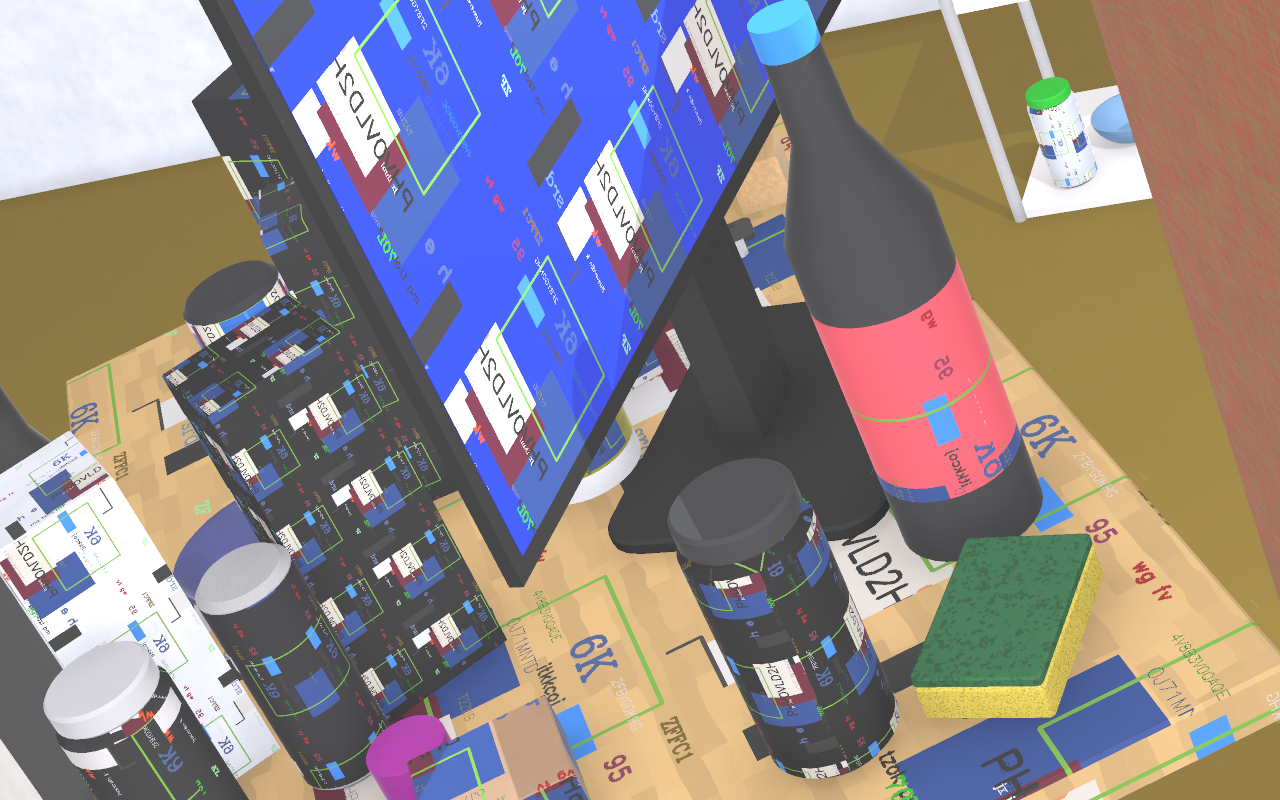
(1) Which has the larger distance to the camera, the cylinder seen at column 401, row 750 or the block seen at column 766, row 178?
Solution: The block
(2) How far is it from the cylinder seen at column 401, row 750 over to the surface at column 897, row 225?
Solution: About 0.37m
(3) Estimate the distance between the camera and the box seen at column 337, row 498.
Solution: About 1.26m
(4) Could you estimate how far the can seen at column 292, row 663 is from the camera?
Solution: About 1.24m
